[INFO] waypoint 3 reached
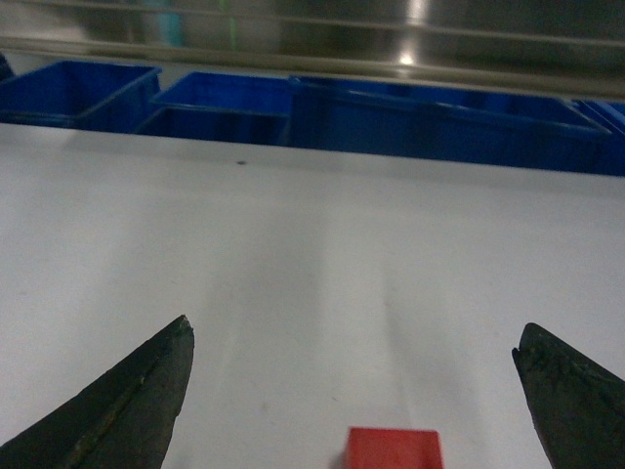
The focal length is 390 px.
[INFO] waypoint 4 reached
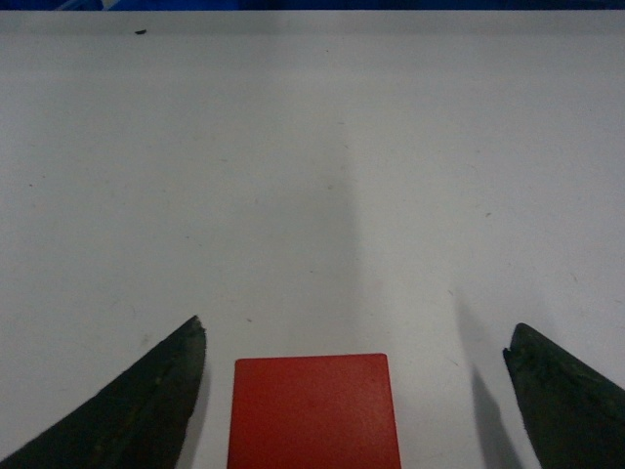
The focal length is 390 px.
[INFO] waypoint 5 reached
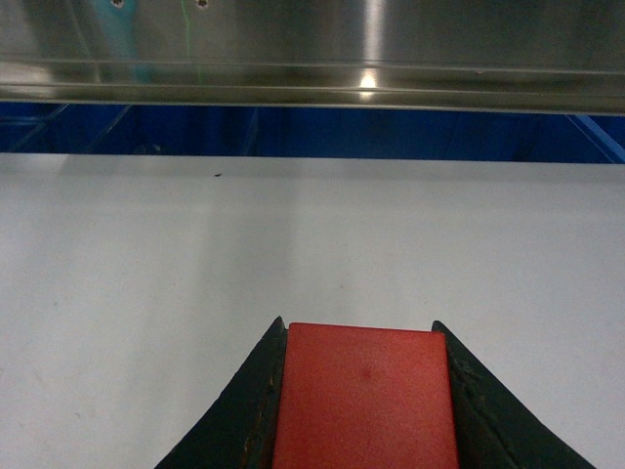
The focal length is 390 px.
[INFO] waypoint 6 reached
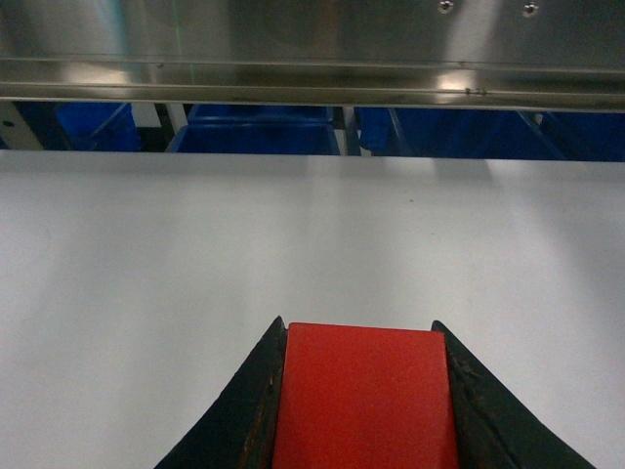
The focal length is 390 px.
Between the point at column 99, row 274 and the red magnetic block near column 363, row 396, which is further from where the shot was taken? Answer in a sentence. The point at column 99, row 274 is more distant.
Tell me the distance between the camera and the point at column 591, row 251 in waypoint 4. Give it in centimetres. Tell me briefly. 14.4 cm or so.
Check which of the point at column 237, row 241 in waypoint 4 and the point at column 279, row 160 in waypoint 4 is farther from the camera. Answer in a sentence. It's the point at column 279, row 160 in waypoint 4.
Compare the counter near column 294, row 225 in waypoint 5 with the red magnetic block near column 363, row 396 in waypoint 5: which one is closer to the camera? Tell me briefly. Looks like the red magnetic block.
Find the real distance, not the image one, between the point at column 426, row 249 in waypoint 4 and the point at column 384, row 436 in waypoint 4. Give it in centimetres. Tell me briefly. Just about 8.0 cm.
